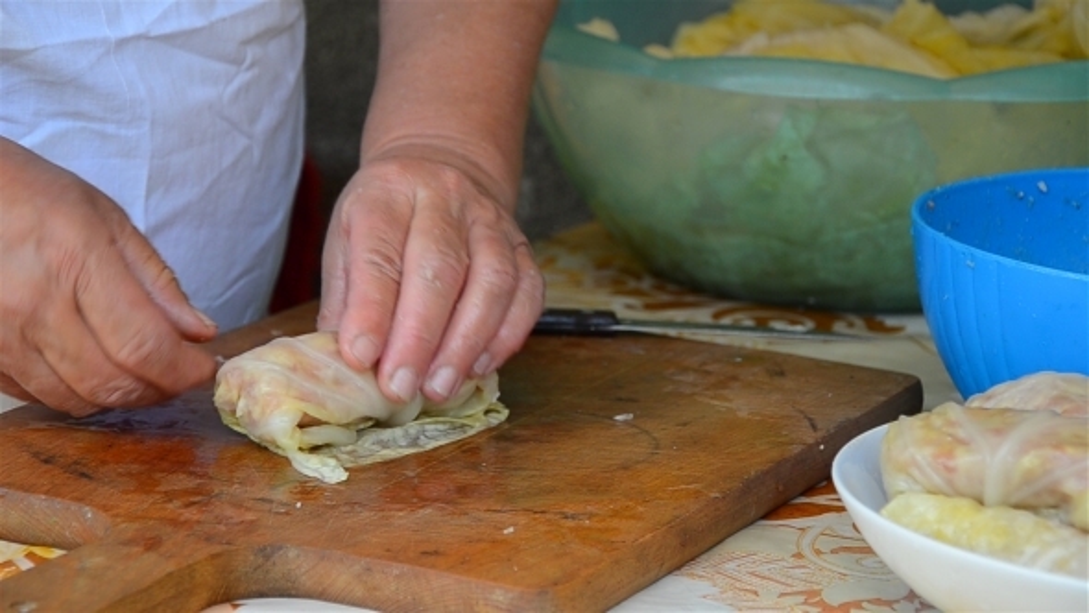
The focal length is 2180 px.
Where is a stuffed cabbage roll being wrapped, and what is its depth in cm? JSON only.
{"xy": [340, 407], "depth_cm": 107.5}
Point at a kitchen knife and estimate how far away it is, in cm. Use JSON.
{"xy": [659, 327], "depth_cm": 128.0}
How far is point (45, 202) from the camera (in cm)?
98.4
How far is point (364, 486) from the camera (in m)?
1.005
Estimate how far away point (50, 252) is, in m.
0.982
